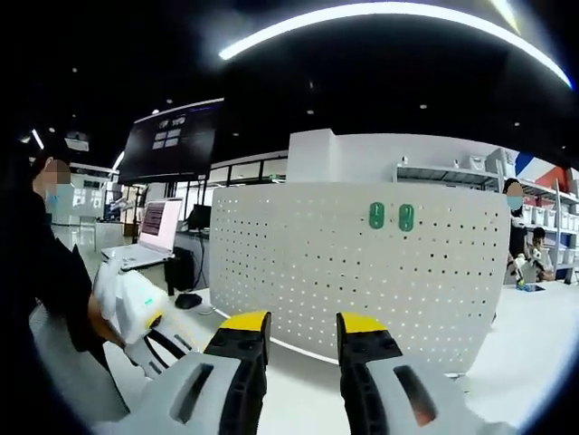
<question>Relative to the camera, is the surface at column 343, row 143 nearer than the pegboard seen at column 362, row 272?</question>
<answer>No.</answer>
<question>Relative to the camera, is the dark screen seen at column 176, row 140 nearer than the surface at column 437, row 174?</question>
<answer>Yes.</answer>
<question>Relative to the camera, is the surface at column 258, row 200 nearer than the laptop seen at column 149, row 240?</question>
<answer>Yes.</answer>
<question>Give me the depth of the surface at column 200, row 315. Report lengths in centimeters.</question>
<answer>45.2</answer>
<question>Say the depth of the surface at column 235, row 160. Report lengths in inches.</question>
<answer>184.4</answer>
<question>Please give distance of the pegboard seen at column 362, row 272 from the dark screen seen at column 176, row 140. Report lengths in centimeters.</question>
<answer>80.1</answer>
